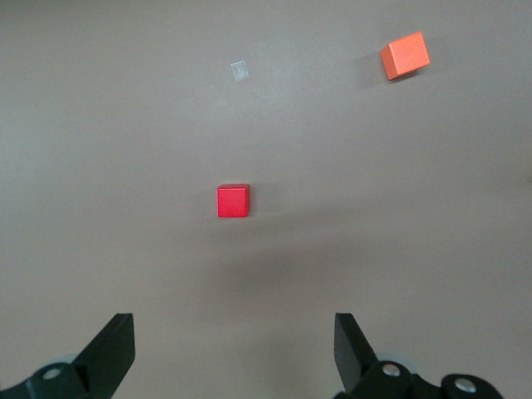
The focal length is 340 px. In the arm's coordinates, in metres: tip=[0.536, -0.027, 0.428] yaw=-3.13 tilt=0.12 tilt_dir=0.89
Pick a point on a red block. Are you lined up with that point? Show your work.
Red block: at (232, 200)
Spot straight below the gripper: (270, 183)
Offset right in the image ≈ -0.058 m
Offset up in the image ≈ -0.019 m
Image right, in the arm's axes = (cos(yaw), sin(yaw)) = (cos(-3.13), sin(-3.13)) = (-1.000, -0.012)
Image up, in the arm's axes = (-sin(yaw), cos(yaw)) = (0.012, -1.000)
Move = offset right · image right + offset up · image up = -0.058 · (-1.000, -0.012) + (-0.019) · (0.012, -1.000) = (0.058, 0.020) m
Goal = tip + move = (0.536, -0.027) + (0.058, 0.020) = (0.594, -0.007) m
Length of the move = √(0.058² + 0.020²) = 0.061 m
Lined up (within 0.02 m)? 0.061 ≥ 0.02, so no
